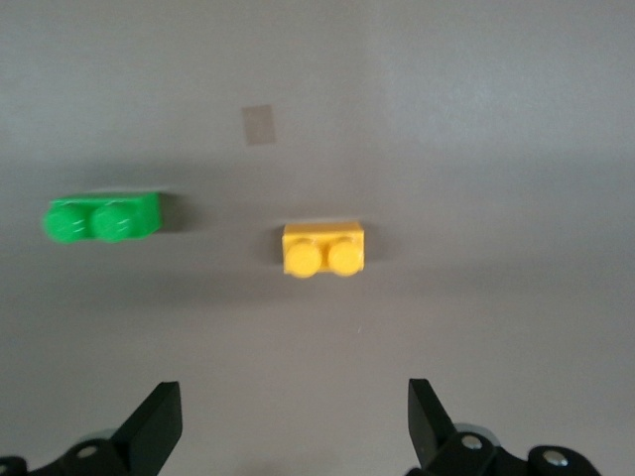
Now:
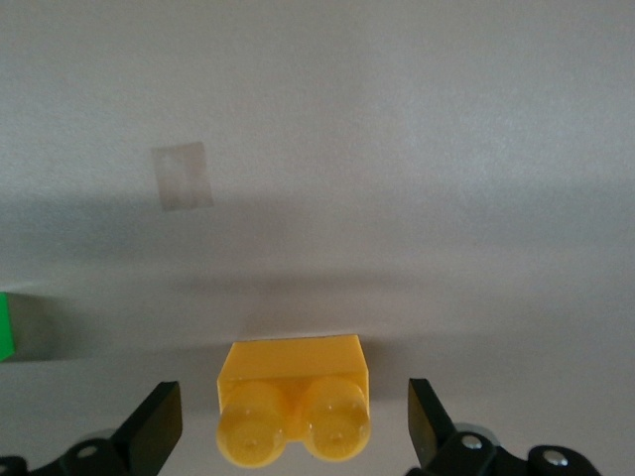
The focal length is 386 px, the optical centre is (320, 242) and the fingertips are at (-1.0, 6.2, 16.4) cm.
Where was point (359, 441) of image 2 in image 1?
[358, 261]
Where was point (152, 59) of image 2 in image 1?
[239, 53]
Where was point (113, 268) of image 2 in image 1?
[218, 179]
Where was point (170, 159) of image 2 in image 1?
[252, 114]
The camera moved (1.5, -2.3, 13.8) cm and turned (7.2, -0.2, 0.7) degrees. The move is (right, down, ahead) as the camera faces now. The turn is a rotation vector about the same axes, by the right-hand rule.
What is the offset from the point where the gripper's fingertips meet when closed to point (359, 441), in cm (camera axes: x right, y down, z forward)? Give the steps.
Same point in image 1: (358, 261)
Lens distortion: small
Corrected for the turn = (358, 261) rotated by (-7.2, 0.2, -0.7) degrees = (360, 310)
Shift in y = 310 - 441 = -131 px
Pixels from centre = 310 - 242 = 68 px
Depth = (focal length * move down - pixels from centre * move ahead) / shift = (386 * (-2.3) - 68 * 13.8) / (-131) = (-887.8 - 938.4) / (-131) = -1826.2 / (-131) = 13.9 cm
Right of the camera = (x - centre x) * depth / focal length = (359 - 320) * 13.9 / 386 = 1.4 cm
Down from the camera = (y - centre y) * depth / focal length = (441 - 242) * 13.9 / 386 = 7.2 cm
Offset = (right, down, depth) - fingertips = (1.4, 7.2, 13.9) - (-1.0, 6.2, 16.4) = (2.4, 1.0, -2.5) cm
Would the fingertips close on that exact spot? maybe
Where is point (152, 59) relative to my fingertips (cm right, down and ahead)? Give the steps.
Same point in image 1: (239, 53)
Lens distortion: small
Corrected for the turn = (239, 53) rotated by (-7.2, 0.2, -0.7) degrees = (243, 111)
Shift in x = 243 - 152 = 91 px
Pixels from centre = 243 - 320 = -77 px
Depth = (focal length * move right - pixels from centre * move ahead) / shift = (386 * 1.5 - (-77) * 13.8) / 91 = (579 - (-1062.6)) / 91 = 1641.6 / 91 = 18.0 cm
Right of the camera ~ -7.9 cm
Down from the camera ~ -8.7 cm
Offset = (right, down, depth) - fingertips = (-7.9, -8.7, 18.0) - (-1.0, 6.2, 16.4) = (-6.9, -14.9, 1.6) cm
Would the fingertips close on that exact spot? no
